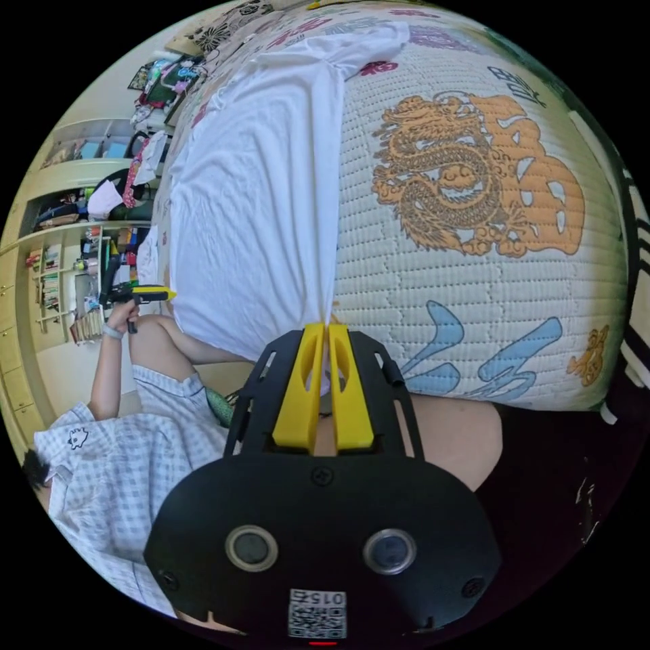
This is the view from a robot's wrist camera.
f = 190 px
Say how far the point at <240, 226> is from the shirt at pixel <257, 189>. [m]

0.053 m

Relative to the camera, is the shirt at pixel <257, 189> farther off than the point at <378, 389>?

Yes

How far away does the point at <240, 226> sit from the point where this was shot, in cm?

21.6 cm

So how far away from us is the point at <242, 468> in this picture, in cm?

4.4 cm

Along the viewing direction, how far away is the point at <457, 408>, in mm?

128 mm

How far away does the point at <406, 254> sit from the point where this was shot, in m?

0.128 m

